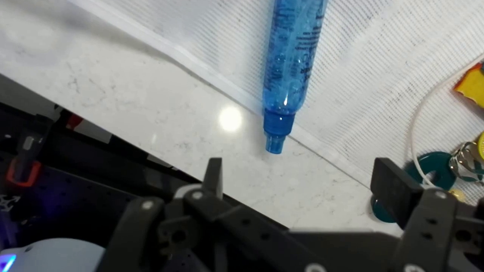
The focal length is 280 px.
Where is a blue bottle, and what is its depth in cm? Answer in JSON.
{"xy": [298, 14], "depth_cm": 16.1}
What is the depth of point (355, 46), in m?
0.204
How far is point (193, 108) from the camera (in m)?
0.218
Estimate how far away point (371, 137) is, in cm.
24.9
